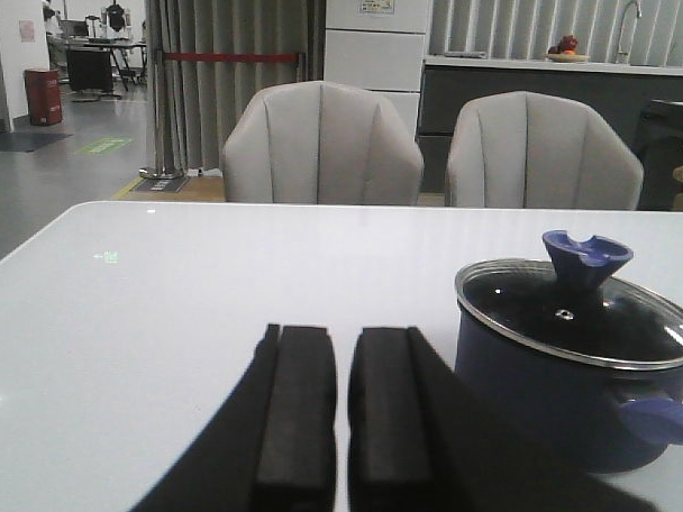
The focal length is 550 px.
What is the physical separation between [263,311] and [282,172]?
0.835 meters

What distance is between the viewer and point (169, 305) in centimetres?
57.0

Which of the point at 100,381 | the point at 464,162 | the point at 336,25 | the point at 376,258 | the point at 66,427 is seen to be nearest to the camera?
the point at 66,427

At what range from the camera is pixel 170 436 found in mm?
390

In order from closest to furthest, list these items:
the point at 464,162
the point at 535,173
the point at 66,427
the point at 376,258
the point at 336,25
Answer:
the point at 66,427
the point at 376,258
the point at 464,162
the point at 535,173
the point at 336,25

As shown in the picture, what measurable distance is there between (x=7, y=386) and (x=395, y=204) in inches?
39.34

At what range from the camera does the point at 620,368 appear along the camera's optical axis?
332mm

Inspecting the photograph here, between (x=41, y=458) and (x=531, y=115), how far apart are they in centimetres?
133.2

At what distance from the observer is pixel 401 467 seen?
0.257 ft

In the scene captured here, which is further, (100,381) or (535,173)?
(535,173)

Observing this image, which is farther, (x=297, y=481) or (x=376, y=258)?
(x=376, y=258)

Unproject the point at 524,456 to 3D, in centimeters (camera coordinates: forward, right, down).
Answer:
(7.3, 2.4, 2.6)

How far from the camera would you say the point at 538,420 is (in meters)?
0.365

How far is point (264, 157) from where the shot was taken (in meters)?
1.321

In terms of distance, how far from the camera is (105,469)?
35.9 cm

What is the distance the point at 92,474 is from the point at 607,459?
326 millimetres

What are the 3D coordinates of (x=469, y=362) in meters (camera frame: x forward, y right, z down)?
(0.409, 0.094, 0.078)

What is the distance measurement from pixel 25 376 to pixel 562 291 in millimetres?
419

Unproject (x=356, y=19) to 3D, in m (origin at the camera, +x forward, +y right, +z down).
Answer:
(2.965, 0.083, -1.287)

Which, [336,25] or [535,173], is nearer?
[535,173]

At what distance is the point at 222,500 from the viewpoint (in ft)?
0.212

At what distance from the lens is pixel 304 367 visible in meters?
0.096

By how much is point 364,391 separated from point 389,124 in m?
1.290
